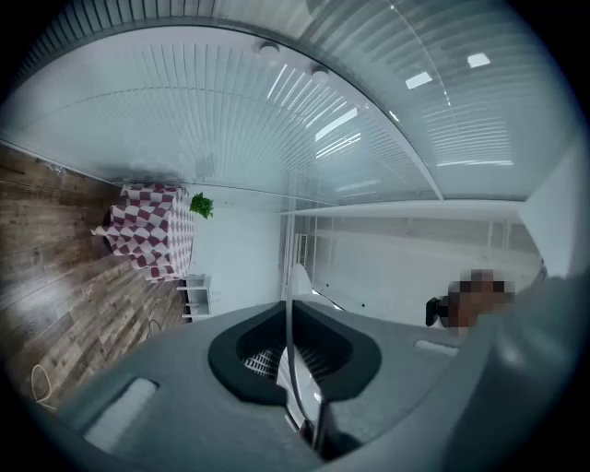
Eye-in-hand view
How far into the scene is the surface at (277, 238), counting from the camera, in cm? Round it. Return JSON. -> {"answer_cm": 360}
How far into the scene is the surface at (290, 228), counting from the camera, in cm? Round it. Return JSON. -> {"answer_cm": 340}
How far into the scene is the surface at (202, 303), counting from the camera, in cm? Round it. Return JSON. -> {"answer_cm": 288}
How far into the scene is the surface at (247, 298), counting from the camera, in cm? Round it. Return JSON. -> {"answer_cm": 348}
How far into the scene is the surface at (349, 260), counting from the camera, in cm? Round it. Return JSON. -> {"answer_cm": 260}
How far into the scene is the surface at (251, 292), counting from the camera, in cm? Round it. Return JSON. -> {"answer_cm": 351}
